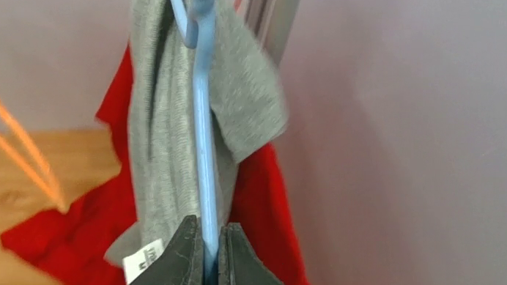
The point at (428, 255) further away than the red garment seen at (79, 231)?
no
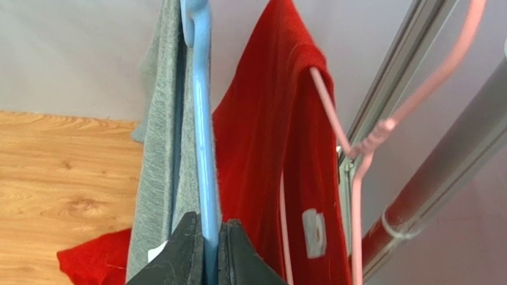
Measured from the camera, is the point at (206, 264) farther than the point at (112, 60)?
no
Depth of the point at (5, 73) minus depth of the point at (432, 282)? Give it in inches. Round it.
8
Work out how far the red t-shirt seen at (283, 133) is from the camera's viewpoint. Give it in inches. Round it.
11
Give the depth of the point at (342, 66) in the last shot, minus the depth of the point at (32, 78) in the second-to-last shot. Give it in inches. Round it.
-5
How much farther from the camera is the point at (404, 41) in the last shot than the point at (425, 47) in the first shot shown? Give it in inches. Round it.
5
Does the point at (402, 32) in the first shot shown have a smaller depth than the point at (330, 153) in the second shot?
no
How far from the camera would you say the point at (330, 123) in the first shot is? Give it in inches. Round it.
23
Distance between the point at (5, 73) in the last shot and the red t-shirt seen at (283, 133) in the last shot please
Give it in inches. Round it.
21
